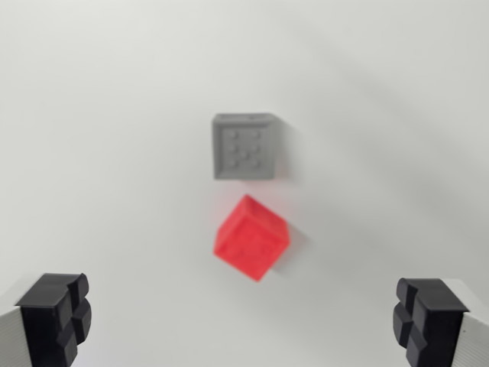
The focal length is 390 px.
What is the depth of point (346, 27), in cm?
36.3
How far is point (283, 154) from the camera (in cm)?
39.6
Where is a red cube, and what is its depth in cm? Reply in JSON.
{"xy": [252, 240], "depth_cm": 36.5}
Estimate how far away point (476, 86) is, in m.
0.379
